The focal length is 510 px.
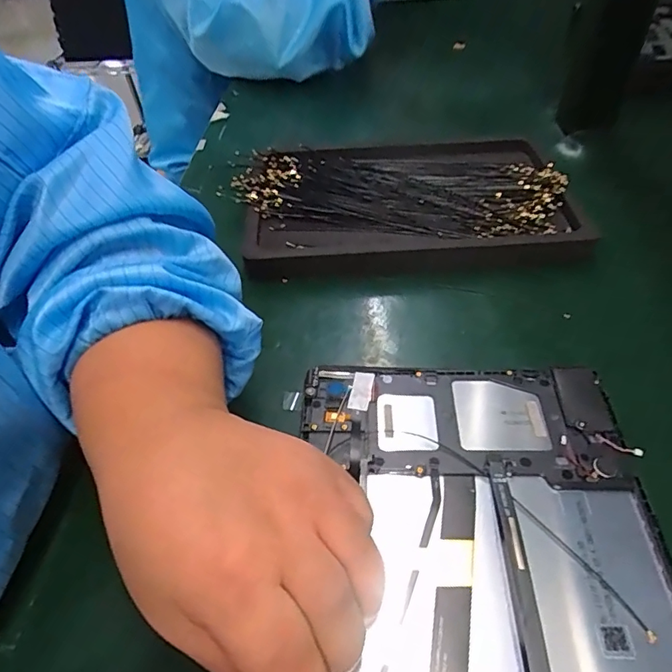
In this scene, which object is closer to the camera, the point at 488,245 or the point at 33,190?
the point at 33,190

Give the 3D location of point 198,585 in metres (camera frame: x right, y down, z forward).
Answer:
(-0.040, 0.073, 0.149)

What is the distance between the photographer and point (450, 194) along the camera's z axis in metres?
0.383

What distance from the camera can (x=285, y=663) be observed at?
149mm

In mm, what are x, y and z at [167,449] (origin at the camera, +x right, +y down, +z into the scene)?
(-58, 39, 176)

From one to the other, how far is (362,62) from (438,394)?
0.562m

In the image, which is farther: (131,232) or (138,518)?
(131,232)

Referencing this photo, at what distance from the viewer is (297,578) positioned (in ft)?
0.519

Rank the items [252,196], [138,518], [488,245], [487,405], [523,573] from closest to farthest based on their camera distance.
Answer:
[138,518]
[523,573]
[487,405]
[488,245]
[252,196]

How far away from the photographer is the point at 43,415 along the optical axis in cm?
21.2

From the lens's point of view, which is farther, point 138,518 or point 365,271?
point 365,271

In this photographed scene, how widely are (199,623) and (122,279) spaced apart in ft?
0.421

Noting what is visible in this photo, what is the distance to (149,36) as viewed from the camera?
0.680 metres

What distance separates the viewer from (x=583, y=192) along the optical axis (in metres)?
0.350

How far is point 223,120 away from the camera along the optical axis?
549 millimetres

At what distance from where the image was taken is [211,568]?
0.150m

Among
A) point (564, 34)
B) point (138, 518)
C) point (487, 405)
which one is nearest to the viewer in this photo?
point (138, 518)

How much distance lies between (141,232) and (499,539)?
0.655 feet

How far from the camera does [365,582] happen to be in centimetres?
17.0

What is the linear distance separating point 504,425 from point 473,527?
5.3 cm

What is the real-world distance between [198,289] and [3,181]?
0.090 meters

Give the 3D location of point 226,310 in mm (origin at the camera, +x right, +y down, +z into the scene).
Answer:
(-49, -12, 230)

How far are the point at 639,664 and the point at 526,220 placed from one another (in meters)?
0.265
